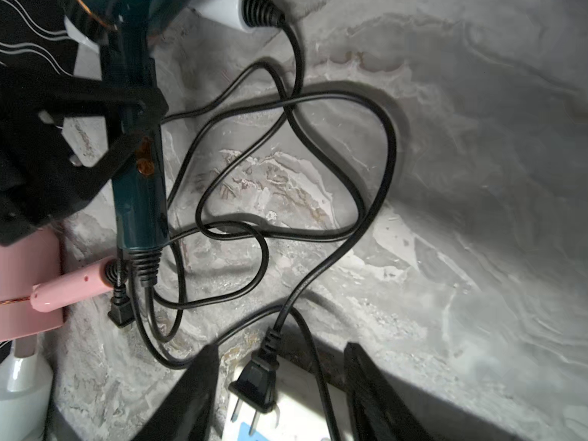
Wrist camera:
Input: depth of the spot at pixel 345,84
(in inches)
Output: 7.0 inches
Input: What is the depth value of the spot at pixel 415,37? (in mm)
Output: 159 millimeters
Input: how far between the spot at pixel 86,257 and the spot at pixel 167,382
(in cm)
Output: 18.3 centimeters
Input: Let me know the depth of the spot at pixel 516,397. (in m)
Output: 0.135 meters
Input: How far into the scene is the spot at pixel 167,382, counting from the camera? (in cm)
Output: 23.8 centimeters
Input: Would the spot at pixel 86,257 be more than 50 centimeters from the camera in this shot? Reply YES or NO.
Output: NO
